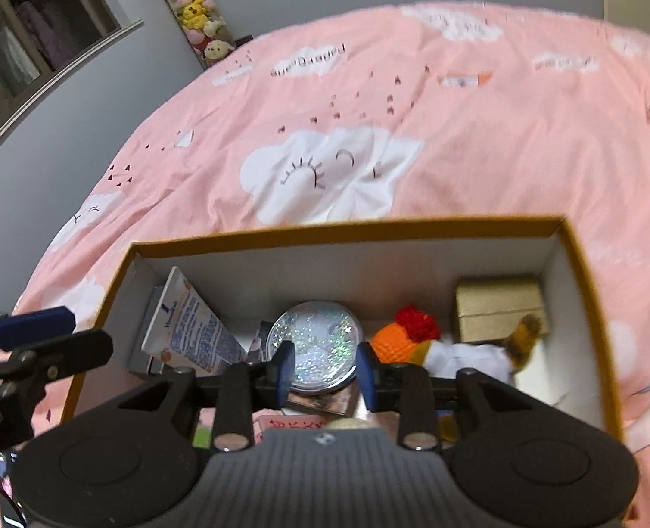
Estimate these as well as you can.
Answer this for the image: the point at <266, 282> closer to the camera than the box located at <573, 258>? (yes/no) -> no
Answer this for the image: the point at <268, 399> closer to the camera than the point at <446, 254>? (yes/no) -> yes
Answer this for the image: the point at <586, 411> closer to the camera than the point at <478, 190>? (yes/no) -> yes
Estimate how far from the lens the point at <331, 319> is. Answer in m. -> 0.230 meters.
